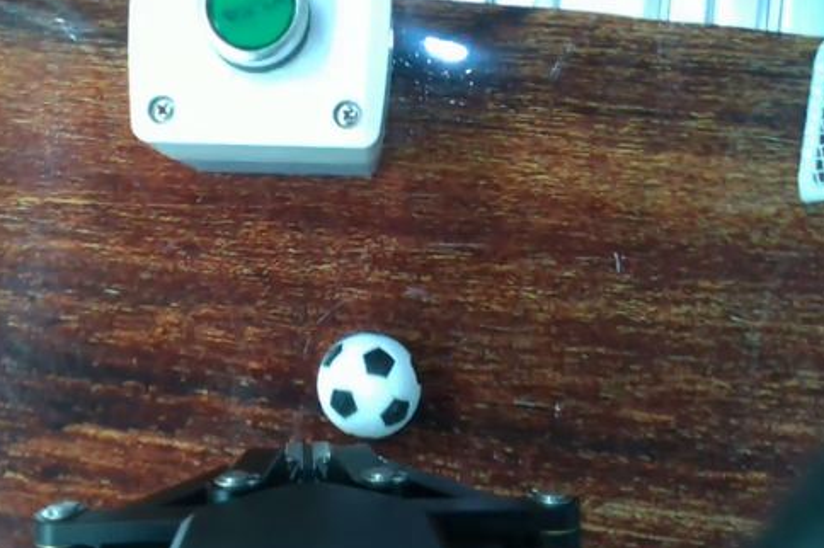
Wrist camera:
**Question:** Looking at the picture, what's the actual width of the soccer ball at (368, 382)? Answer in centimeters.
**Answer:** 3.3 centimeters

